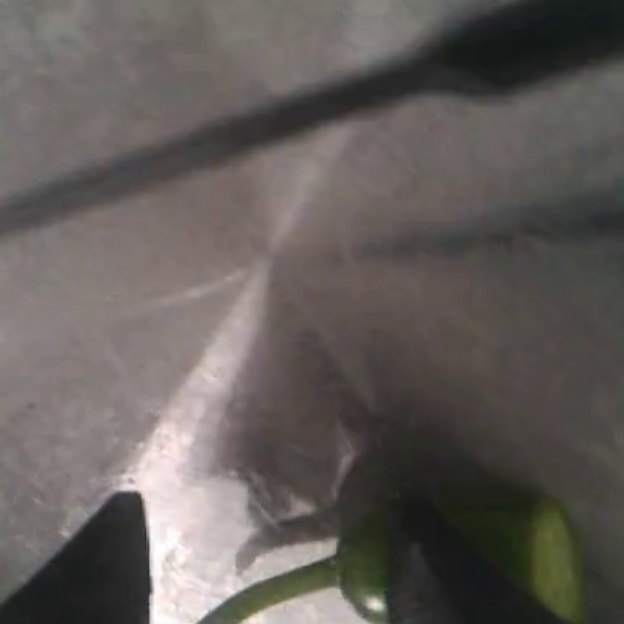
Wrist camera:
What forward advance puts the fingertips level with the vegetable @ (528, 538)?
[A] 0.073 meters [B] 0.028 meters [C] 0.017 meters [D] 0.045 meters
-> [B] 0.028 meters
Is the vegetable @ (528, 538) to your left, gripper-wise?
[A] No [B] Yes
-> [A] No
